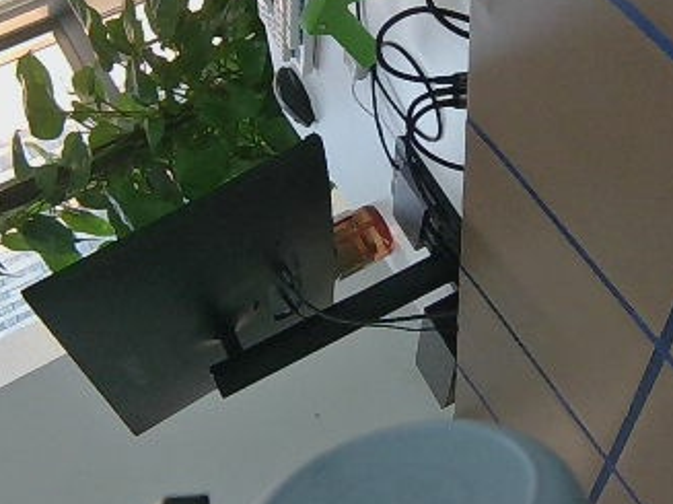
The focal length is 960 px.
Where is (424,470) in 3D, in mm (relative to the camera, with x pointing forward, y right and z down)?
(154, 14, 34)

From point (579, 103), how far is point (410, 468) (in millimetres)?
462

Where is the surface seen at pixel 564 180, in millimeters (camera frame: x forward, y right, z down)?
(649, 157, -49)

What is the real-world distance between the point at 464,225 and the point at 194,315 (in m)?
0.36

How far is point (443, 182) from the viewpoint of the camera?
1.10m

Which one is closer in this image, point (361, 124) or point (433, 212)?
point (433, 212)

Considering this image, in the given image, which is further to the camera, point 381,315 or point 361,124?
point 361,124

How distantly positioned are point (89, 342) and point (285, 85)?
653 mm

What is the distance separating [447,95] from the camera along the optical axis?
87.0 centimetres

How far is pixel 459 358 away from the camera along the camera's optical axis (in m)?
1.13

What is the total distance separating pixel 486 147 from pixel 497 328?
0.855 ft

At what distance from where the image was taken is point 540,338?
2.786 ft

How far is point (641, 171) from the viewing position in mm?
551

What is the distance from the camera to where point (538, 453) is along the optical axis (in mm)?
152

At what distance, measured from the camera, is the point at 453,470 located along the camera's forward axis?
0.15 metres

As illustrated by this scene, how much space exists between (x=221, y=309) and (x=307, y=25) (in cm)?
37.6

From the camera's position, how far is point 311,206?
104.5cm

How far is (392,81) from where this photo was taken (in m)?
1.10

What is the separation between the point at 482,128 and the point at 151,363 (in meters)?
0.56

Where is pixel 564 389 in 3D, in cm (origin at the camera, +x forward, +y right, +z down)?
(85.6, 20.5, 12.4)
